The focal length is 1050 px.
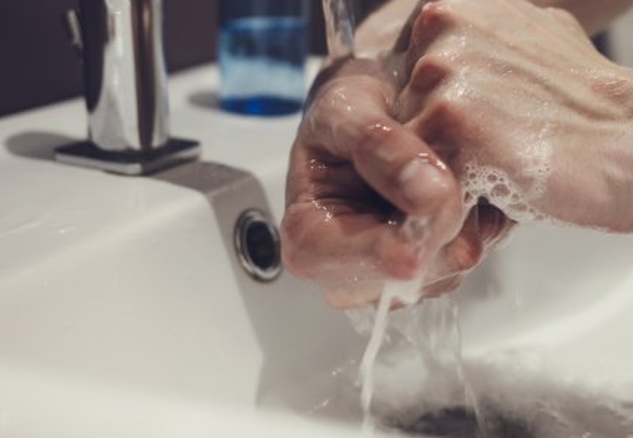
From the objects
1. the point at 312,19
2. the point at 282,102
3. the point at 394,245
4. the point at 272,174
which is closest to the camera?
the point at 394,245

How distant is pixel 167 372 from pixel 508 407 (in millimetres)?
149

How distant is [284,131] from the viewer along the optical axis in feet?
1.92

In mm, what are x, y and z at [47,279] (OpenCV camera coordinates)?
(-97, 22, 389)

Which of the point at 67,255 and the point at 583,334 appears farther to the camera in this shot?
the point at 583,334

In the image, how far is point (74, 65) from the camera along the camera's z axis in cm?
62

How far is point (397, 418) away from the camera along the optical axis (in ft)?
1.48

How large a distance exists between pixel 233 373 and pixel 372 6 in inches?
18.8

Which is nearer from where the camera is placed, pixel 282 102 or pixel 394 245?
pixel 394 245

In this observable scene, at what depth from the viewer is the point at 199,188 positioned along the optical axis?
477mm

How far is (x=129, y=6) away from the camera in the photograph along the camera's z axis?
47 centimetres

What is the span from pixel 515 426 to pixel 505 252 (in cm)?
14

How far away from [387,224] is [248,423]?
0.53ft

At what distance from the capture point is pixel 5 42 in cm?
57

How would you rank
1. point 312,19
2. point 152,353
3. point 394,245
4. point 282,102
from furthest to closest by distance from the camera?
point 312,19
point 282,102
point 152,353
point 394,245

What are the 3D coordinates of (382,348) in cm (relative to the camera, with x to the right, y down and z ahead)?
(3, 6, 50)

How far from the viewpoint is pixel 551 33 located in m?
0.41

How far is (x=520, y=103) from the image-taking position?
1.26 feet

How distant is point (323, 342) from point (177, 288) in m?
0.09

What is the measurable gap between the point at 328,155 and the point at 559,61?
10 cm

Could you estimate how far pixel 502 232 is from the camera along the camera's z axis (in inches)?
16.5

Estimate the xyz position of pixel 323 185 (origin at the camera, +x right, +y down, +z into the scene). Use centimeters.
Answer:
(0, -1, 41)

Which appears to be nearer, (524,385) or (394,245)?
(394,245)
